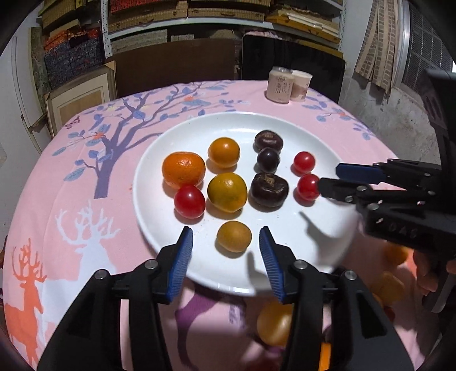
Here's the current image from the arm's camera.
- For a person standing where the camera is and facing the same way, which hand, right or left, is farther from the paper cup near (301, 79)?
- Left
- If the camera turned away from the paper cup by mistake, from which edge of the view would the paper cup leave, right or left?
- Right
